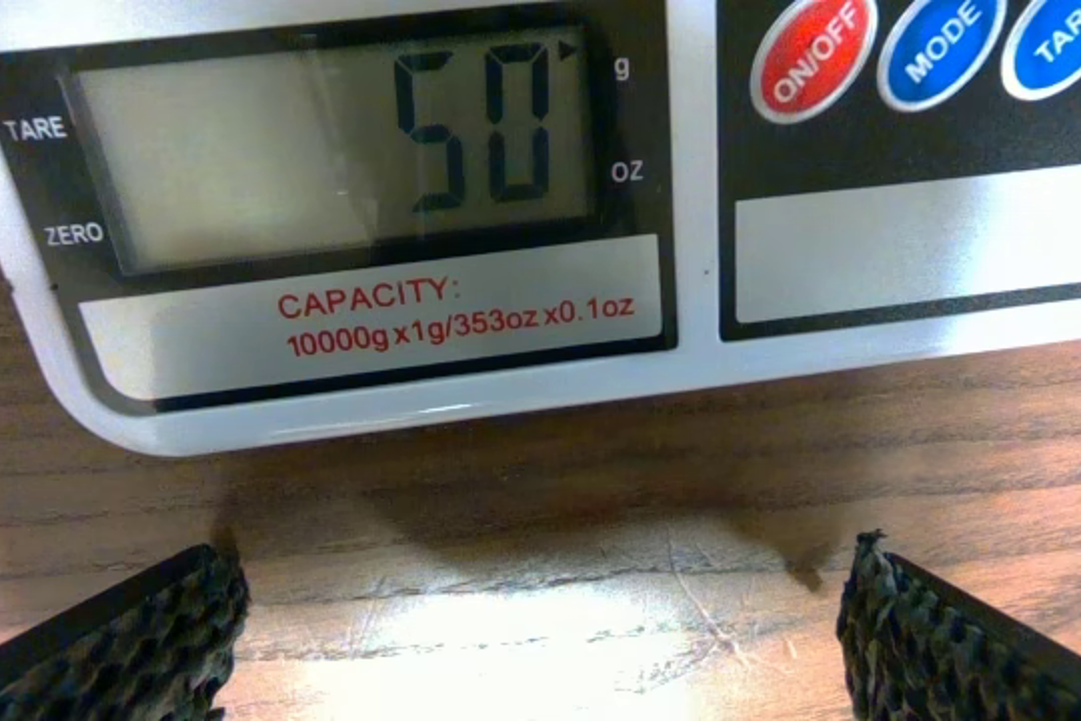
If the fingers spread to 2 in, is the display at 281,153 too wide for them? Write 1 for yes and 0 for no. 0
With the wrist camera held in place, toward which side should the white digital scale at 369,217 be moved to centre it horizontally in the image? Right.
